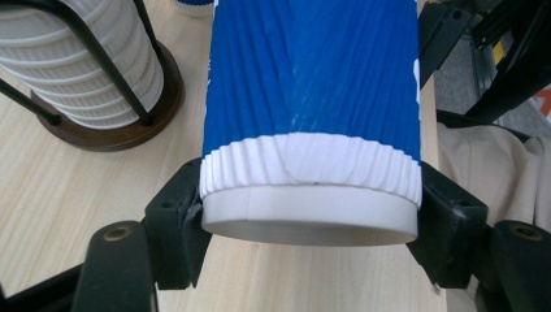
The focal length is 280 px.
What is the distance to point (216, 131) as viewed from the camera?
6.8 centimetres

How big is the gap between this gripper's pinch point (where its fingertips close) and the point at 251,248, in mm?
111

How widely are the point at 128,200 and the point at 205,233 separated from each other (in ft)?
0.475

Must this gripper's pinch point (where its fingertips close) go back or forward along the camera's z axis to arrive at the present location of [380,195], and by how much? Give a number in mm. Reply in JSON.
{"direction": "back", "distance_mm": 52}

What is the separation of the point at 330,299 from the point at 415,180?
16.3cm

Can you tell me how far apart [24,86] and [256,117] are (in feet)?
0.821

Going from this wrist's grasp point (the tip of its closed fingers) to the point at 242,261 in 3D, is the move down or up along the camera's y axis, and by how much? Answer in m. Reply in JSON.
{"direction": "down", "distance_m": 0.068}

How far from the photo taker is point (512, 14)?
1084 millimetres

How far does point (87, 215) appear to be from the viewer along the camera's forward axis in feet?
0.635

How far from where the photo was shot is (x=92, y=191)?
199 millimetres

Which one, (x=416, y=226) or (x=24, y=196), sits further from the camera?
(x=24, y=196)

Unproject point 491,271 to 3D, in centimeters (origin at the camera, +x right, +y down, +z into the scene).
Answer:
(4.8, 2.6, 6.2)

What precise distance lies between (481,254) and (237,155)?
61mm

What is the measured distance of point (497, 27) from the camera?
113.8 centimetres

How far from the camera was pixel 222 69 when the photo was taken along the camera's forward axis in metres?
0.067

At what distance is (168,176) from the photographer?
8.29 inches

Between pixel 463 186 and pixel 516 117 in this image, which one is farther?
pixel 516 117

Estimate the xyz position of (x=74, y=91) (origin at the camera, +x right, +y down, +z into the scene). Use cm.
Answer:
(-11.3, -3.6, 15.8)

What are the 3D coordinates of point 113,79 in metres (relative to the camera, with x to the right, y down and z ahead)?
(-0.088, -0.041, 0.152)

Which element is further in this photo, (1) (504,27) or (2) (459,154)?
(1) (504,27)

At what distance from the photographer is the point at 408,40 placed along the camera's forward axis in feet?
0.225

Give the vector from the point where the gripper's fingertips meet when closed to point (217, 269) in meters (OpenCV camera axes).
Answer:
(-0.050, 0.072, 0.081)

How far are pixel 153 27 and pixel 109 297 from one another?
26.1 cm

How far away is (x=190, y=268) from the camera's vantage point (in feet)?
0.237

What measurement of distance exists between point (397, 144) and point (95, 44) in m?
0.136

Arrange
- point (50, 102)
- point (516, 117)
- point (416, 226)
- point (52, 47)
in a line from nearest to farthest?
point (416, 226) → point (52, 47) → point (50, 102) → point (516, 117)

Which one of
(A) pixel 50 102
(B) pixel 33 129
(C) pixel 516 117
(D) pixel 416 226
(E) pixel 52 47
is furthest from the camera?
(C) pixel 516 117
